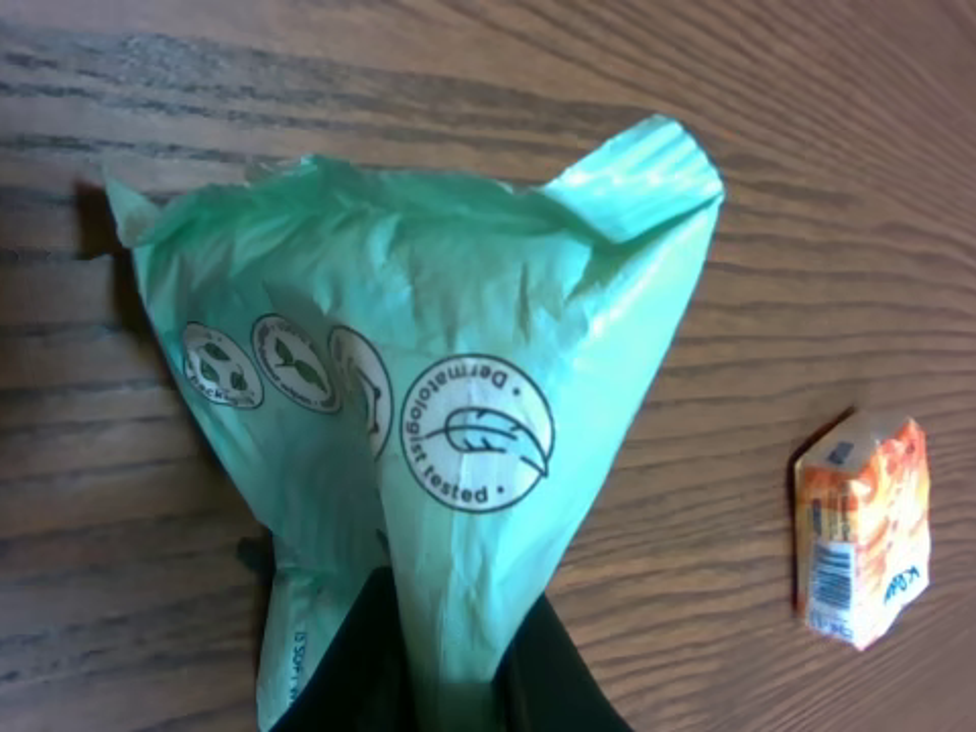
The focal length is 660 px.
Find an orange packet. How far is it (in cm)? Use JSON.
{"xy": [861, 470], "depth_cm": 21.5}
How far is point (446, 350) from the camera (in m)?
0.062
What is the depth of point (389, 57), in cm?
12.2
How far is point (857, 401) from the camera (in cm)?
26.2
